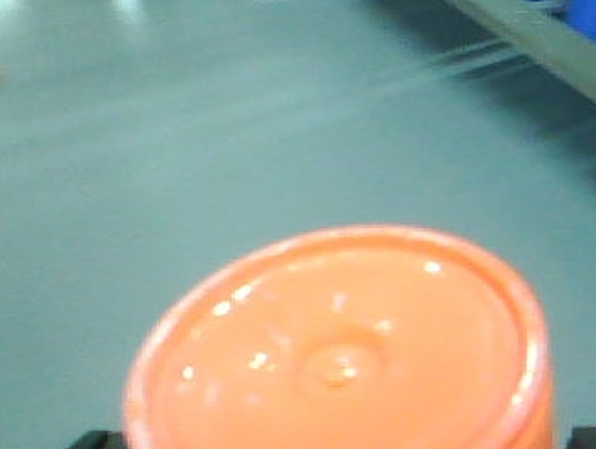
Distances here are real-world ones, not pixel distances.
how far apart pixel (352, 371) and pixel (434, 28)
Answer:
2.407 m.
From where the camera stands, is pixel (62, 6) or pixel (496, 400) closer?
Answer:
Pixel (496, 400).
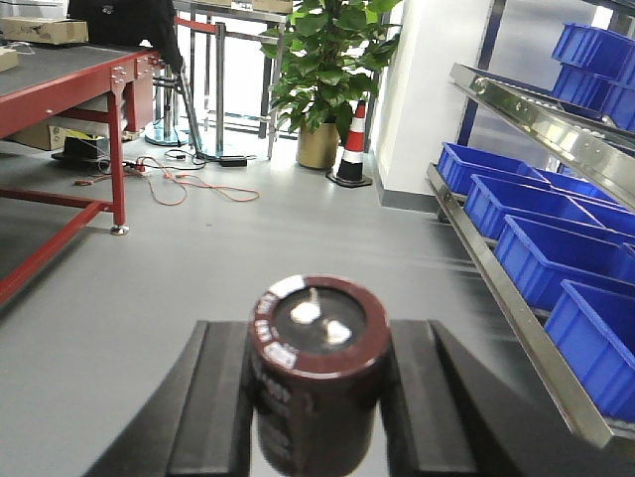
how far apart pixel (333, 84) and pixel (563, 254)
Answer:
1.575 m.
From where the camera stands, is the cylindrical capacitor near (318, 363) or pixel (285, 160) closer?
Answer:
The cylindrical capacitor near (318, 363).
